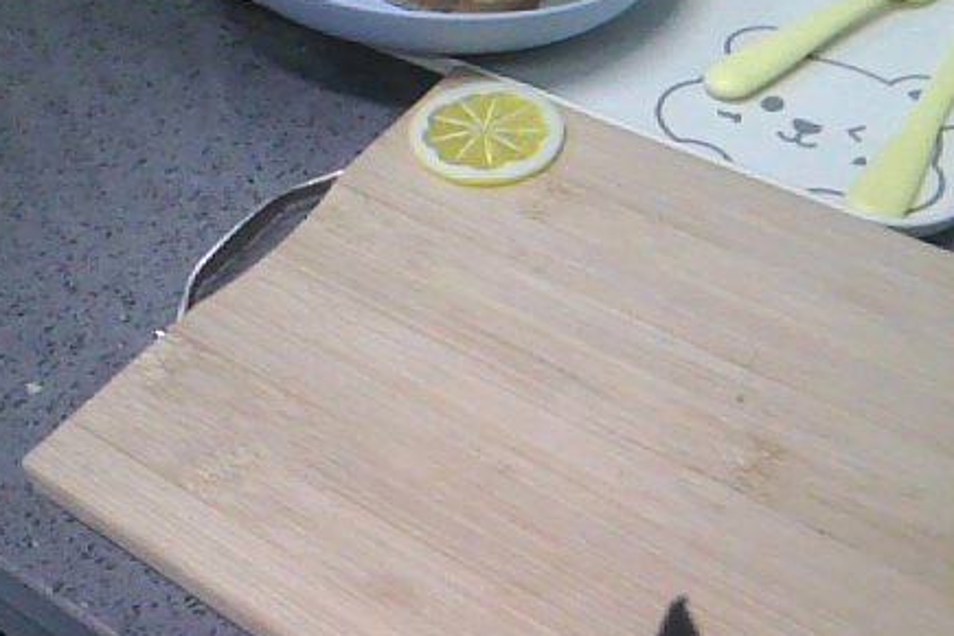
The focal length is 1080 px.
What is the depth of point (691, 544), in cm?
30.5
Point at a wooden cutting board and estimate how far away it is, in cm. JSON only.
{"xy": [481, 424], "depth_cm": 33.3}
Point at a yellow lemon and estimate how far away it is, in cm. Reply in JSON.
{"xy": [481, 132], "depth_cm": 41.0}
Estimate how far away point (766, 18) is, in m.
0.478
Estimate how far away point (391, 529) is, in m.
0.311
